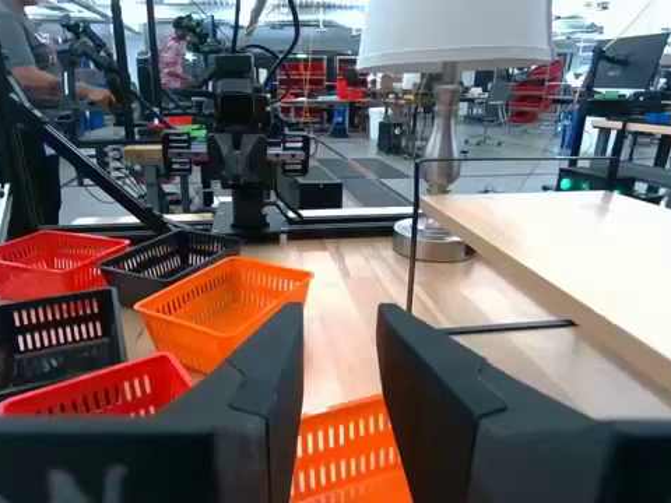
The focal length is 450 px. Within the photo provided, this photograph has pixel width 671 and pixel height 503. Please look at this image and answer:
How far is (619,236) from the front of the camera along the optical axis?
34.1cm

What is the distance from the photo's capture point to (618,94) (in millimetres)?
2977

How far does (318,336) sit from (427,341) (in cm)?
39.9

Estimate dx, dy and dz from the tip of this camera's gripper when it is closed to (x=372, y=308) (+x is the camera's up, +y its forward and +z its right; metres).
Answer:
(-0.048, 0.426, 0.040)

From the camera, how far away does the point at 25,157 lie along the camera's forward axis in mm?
654

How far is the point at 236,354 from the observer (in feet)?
0.25

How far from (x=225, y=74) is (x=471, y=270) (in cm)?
42.5

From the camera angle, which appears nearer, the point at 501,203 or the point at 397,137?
the point at 501,203

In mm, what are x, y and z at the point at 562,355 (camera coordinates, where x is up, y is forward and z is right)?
(-101, 453, 219)

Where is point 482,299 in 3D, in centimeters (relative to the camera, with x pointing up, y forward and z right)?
(-5.9, 56.4, 17.8)

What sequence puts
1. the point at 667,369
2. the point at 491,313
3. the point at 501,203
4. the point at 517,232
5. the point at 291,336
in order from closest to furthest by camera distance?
the point at 291,336, the point at 667,369, the point at 517,232, the point at 501,203, the point at 491,313

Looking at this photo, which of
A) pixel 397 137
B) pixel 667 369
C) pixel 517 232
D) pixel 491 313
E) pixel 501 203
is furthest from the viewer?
pixel 397 137

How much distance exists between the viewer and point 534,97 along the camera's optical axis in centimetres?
409.6

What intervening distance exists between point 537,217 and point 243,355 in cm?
36.0

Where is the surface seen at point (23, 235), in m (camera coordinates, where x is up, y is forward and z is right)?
(0.025, 0.663, -0.488)

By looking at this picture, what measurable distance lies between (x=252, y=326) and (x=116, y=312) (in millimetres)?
127

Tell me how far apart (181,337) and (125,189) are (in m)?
0.39

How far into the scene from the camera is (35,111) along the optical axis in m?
0.64

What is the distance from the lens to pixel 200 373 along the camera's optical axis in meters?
0.40

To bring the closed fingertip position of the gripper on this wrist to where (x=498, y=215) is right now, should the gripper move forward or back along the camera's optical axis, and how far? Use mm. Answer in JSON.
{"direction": "forward", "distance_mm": 273}

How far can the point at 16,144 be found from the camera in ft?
2.07

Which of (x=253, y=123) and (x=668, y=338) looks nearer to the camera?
(x=668, y=338)

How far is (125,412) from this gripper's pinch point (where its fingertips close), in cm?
28.0

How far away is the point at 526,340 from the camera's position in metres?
0.48

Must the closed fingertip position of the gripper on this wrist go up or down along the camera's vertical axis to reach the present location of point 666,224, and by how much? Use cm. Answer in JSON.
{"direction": "up", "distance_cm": 4.0}

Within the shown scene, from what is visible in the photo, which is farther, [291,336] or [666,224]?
[666,224]

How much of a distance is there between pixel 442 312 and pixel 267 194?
1.222 feet
